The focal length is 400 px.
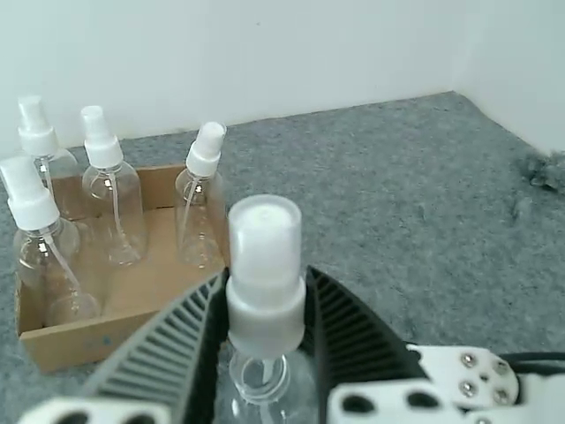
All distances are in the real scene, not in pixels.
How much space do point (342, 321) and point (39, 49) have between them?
45.3 centimetres

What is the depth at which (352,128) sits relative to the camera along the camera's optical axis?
575 mm

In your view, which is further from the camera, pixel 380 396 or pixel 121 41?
pixel 121 41

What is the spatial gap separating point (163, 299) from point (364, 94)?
0.510 metres

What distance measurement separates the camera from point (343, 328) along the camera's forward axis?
0.099 m

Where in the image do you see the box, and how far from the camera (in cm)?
(142, 287), 34.9 cm

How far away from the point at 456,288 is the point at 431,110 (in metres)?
0.343

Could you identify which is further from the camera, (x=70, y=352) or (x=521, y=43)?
(x=521, y=43)

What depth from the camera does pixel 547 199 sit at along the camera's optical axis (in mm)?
533

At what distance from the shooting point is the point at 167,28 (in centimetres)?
46.2

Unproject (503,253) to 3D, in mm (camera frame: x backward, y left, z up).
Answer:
(-453, -252, -46)

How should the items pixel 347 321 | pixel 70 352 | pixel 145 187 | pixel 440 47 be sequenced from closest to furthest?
pixel 347 321
pixel 70 352
pixel 145 187
pixel 440 47

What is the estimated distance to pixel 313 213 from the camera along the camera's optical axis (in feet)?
1.467

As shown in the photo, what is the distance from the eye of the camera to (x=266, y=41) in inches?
21.12

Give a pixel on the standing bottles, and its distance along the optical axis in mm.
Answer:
(110, 190), 331 mm

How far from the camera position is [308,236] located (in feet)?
1.391

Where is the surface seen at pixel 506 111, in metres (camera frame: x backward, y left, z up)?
(-0.658, -0.370, 0.165)

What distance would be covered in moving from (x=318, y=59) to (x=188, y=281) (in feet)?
1.312

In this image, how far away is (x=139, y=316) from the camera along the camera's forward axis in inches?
11.83
